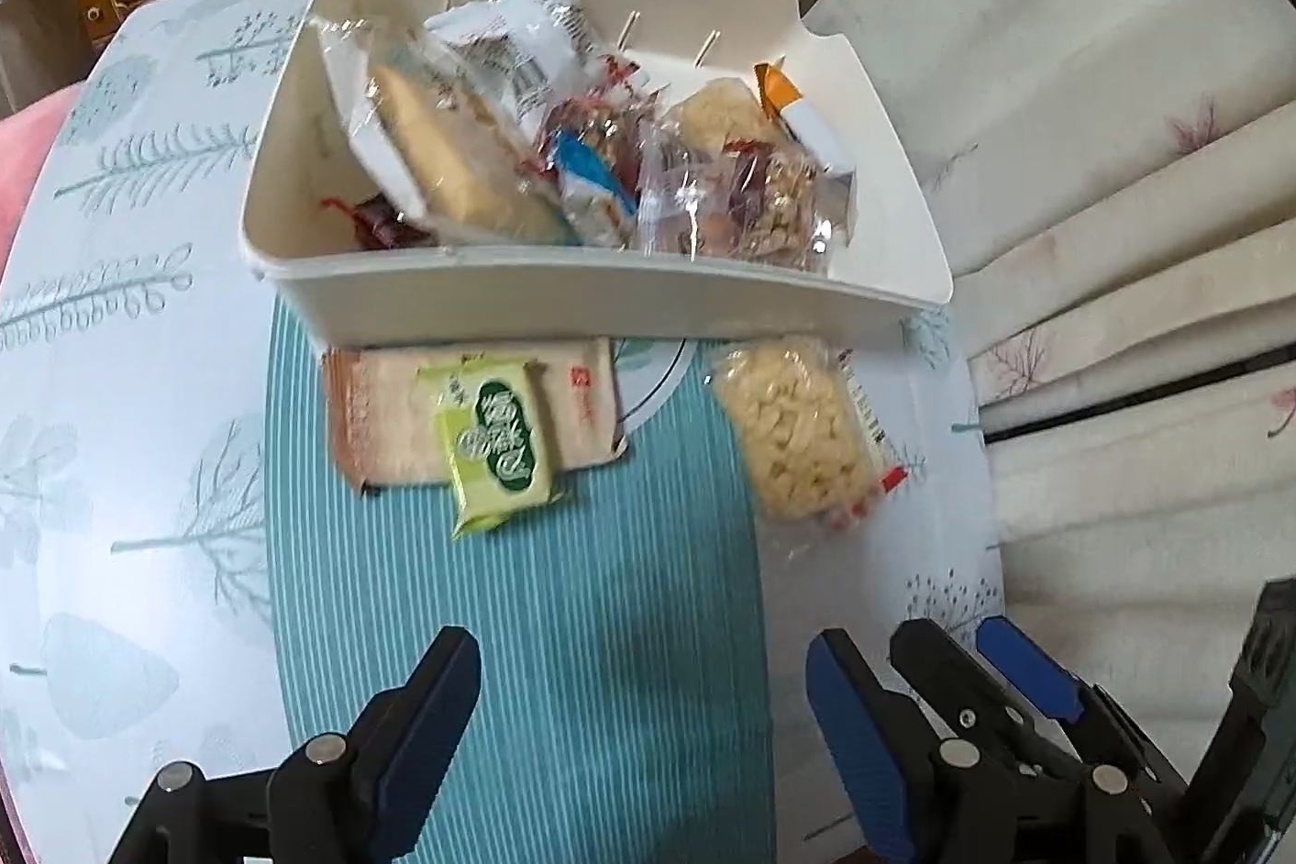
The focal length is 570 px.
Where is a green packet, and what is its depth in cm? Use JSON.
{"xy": [490, 432], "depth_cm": 21.8}
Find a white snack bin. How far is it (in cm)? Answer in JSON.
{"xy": [540, 304], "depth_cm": 21.4}
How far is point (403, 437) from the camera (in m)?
0.22
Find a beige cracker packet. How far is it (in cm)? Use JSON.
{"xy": [382, 440], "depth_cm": 21.9}
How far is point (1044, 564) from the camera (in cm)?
34.7
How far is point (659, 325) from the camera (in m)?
0.26
